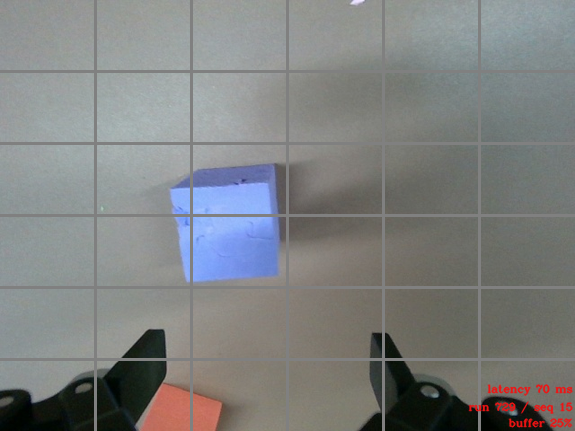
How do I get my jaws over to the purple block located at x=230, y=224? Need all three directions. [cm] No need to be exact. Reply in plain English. Estimate: 3 cm to the left, 5 cm up and 5 cm forward.
